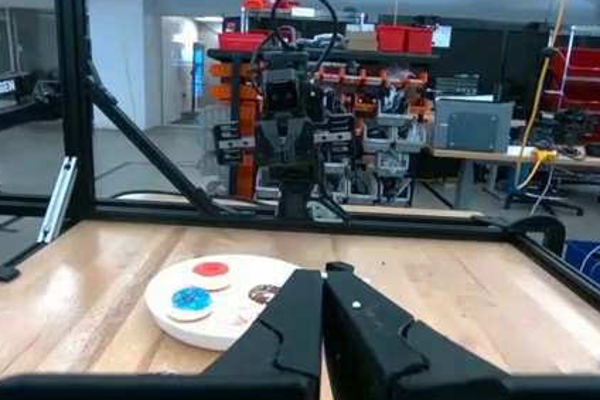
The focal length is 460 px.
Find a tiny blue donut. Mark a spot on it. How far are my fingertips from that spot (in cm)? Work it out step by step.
Where the fingertips would meet: at (320, 280), depth ≈ 10.9 cm
Tiny blue donut: at (193, 297), depth ≈ 48.4 cm
Forward = object depth - fingertip depth = 48.4 - 10.9 = 37.5 cm
Right of the fingertips ≈ -9.8 cm
Down from the fingertips ≈ 8.2 cm
Total distance = √(forward² + right² + down²) = √(37.5² + (-9.8)² + 8.2²) = 39.6 cm
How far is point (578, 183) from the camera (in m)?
4.000
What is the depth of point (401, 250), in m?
0.692
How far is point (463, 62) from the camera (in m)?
3.902
